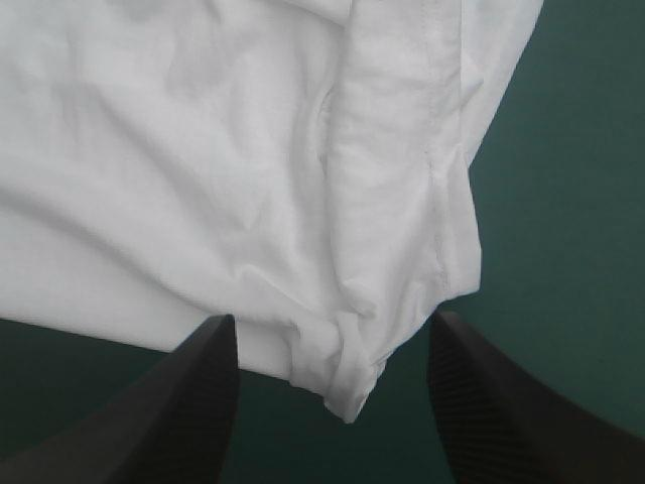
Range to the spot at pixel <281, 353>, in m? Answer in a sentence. The camera sees the spot at pixel <281, 353> at a depth of 0.274 m.
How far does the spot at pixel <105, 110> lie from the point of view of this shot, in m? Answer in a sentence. The distance between the lens and the spot at pixel <105, 110> is 0.297 m.
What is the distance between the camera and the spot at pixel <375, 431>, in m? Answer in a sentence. The depth at the spot at pixel <375, 431> is 0.273 m.
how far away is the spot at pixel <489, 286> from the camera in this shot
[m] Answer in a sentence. The spot at pixel <489, 286> sits 0.267 m from the camera.
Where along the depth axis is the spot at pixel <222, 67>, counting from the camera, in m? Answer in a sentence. Looking through the camera, the spot at pixel <222, 67> is about 0.289 m away.
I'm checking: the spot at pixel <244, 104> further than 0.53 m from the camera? no
